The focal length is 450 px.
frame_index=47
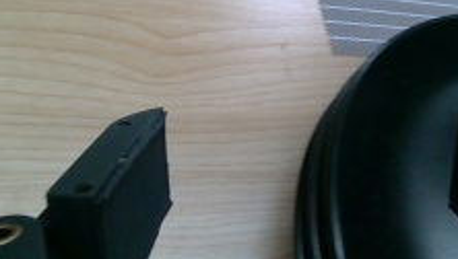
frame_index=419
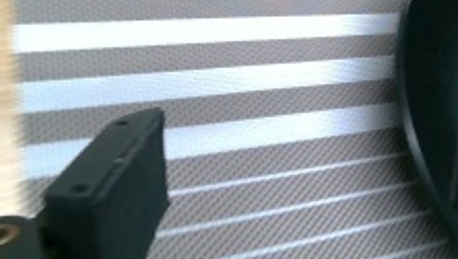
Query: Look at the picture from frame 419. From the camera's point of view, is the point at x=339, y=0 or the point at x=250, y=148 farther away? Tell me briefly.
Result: The point at x=339, y=0, it's more distant.
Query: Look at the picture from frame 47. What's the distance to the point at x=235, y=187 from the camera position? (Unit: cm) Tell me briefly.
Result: I'd say 17.6 cm.
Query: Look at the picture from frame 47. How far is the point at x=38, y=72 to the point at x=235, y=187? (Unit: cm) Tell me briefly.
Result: Just about 9.7 cm.
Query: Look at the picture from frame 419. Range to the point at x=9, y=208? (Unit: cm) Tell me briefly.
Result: Roughly 14.6 cm.
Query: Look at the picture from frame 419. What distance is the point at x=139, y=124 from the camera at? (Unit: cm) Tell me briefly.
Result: 9.6 cm or so.
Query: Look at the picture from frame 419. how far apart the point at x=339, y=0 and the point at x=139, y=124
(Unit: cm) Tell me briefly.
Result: approx 14.2 cm
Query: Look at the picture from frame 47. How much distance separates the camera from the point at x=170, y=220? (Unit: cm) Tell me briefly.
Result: Its depth is about 16.5 cm.
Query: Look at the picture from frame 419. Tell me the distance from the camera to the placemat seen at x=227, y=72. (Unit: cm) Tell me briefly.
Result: About 17.8 cm from the camera.
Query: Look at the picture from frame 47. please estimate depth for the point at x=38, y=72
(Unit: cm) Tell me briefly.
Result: It's about 19.6 cm away.
